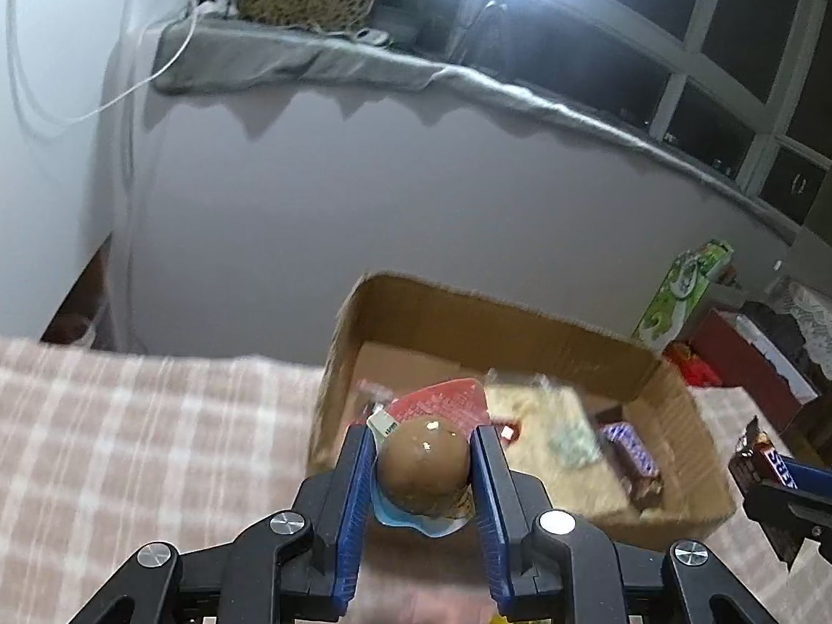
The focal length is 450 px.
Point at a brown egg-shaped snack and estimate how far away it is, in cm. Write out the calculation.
Pixel: (424, 458)
Edges: (397, 506), (450, 423)
Size in pixels = √((450 − 397)² + (506 − 423)²) = 98 px
Actual size ≈ 2.6 cm
Depth = focal length × actual size ÷ size in pixels = 450 × 2.6 ÷ 98 = 11.9 cm
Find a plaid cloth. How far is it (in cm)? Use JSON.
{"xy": [214, 435], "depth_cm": 23.7}
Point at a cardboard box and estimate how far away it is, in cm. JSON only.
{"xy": [404, 333], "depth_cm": 33.4}
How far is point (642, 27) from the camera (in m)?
1.219
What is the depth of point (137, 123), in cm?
50.5
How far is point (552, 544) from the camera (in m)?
0.071
